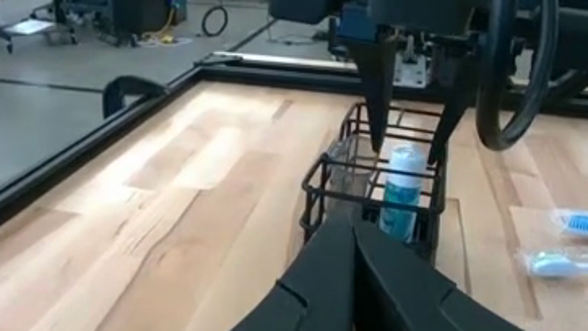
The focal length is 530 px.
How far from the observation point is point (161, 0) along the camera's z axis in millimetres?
3968

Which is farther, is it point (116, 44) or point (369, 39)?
point (116, 44)

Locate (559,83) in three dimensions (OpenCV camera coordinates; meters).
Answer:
(0.388, -0.120, 0.755)

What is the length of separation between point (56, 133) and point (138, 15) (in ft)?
5.006

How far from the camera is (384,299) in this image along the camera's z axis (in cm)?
7.7

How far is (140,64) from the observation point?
3.673m

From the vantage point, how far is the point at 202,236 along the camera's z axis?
1.427ft

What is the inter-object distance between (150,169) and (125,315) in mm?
215

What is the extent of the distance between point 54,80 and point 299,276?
11.803 ft

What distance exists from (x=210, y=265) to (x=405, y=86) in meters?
0.478

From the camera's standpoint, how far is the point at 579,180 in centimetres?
55.3

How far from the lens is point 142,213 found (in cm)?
46.3

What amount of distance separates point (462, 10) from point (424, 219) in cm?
15.7

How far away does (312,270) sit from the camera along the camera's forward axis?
8.2 cm

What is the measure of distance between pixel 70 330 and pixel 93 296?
3.2 centimetres

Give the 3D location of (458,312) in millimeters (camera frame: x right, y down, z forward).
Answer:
(21, 19, 68)

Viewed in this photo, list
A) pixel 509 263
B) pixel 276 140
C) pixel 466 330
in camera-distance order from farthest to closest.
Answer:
pixel 276 140 > pixel 509 263 > pixel 466 330

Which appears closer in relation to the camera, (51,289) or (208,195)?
(51,289)

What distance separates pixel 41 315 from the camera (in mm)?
344

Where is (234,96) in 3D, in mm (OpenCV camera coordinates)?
(-84, -99, 750)

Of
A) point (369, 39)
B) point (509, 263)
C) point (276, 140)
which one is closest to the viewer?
point (369, 39)

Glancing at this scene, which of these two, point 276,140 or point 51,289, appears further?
point 276,140

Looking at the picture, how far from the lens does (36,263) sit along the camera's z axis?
393 mm
